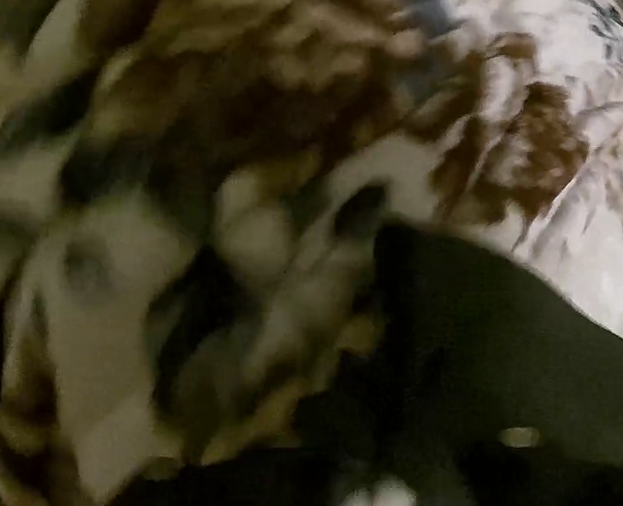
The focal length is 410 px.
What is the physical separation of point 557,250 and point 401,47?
134 millimetres

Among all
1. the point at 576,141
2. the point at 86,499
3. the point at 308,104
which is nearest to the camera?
the point at 86,499

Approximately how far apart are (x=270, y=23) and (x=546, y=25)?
0.658 ft

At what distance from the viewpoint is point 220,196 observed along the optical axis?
14.9 centimetres

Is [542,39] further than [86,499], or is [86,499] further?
[542,39]

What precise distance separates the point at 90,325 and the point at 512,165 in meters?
0.206

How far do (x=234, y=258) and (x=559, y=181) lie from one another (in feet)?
0.597

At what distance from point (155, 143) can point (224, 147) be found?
27mm

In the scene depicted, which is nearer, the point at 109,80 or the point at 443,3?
the point at 109,80

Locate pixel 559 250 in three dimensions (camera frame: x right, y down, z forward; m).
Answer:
(0.131, -0.001, 0.191)

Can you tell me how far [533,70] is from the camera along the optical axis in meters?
0.212

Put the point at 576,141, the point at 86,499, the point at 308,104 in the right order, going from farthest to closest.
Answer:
the point at 576,141 → the point at 308,104 → the point at 86,499

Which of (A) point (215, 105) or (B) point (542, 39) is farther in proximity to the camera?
(B) point (542, 39)

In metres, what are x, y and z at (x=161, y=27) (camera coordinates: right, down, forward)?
(-0.069, -0.093, 0.149)

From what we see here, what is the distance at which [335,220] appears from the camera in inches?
6.35

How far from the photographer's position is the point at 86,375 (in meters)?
0.126

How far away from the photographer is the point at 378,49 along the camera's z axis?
178 millimetres

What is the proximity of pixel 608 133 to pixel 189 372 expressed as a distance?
29.7 centimetres

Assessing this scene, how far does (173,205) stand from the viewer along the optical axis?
0.144 metres

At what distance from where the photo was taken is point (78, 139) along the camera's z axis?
0.135 meters

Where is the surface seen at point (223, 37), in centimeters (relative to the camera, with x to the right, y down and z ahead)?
(-4.1, -9.0, 15.7)

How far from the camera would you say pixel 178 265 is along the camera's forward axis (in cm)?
14.2

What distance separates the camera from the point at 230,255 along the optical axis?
5.82 inches
